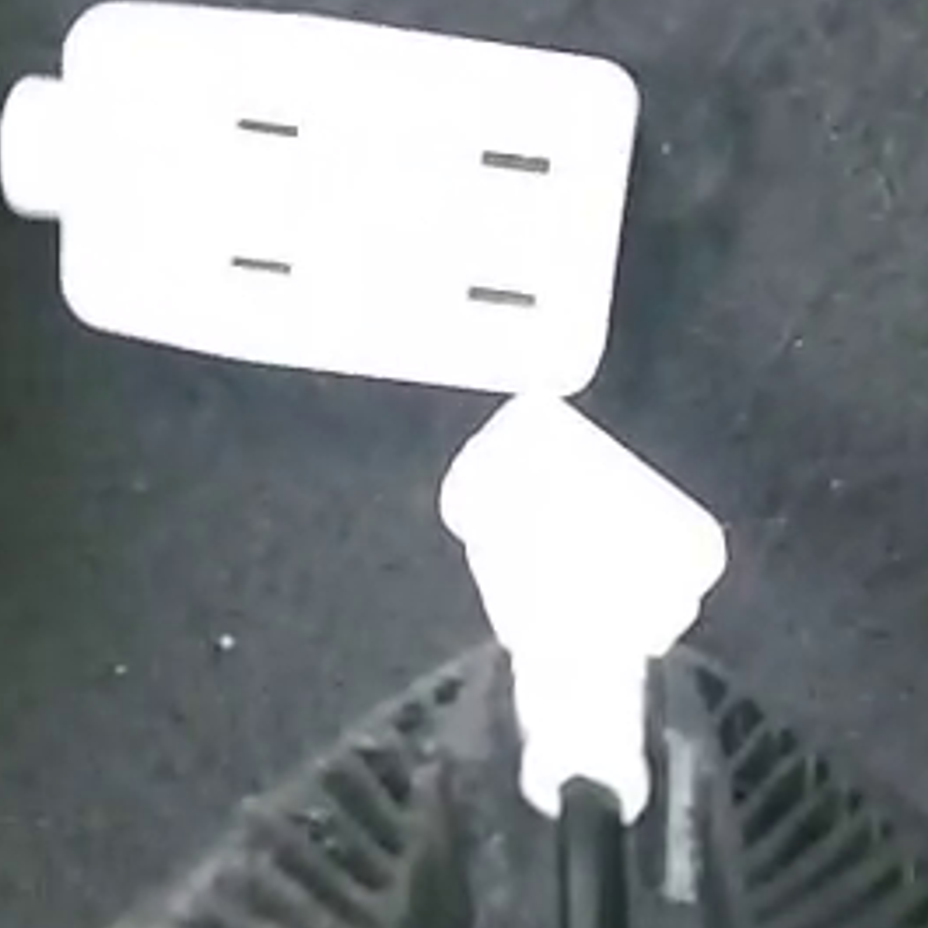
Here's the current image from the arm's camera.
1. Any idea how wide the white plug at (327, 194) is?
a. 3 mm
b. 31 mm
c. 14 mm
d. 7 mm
b. 31 mm
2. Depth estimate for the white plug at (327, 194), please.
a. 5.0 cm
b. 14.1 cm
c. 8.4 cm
b. 14.1 cm
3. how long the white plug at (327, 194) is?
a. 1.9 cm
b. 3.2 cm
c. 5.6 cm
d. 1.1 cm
c. 5.6 cm
